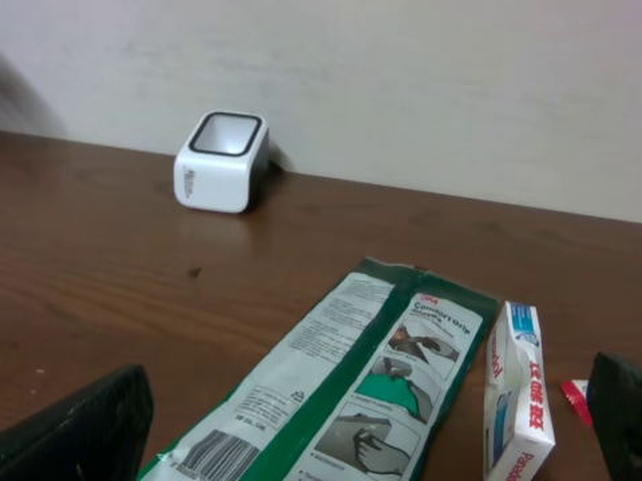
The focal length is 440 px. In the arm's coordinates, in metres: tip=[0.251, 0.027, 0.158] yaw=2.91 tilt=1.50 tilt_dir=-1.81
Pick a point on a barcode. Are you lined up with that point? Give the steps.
Barcode: pixel (205, 453)
Going straight down, the gripper lands: below the picture
Gap right in the picture ~ -0.077 m
Gap up in the picture ~ 0.088 m
Picture right, in the arm's axes = (cos(yaw), sin(yaw)) = (cos(2.91), sin(2.91)) = (-0.973, 0.230)
Picture up, in the arm's axes = (-sin(yaw), cos(yaw)) = (-0.230, -0.973)
Move = gap right * picture right + gap up * picture up = -0.077 * (-0.973, 0.230) + 0.088 * (-0.230, -0.973) = (0.055, -0.103) m
New position = tip + move = (0.251, 0.027) + (0.055, -0.103) = (0.306, -0.076) m
Distance to move = sqrt(0.055**2 + (-0.103)**2) = 0.117 m
Lined up (within 0.02 m)? 0.117 >= 0.02, so no
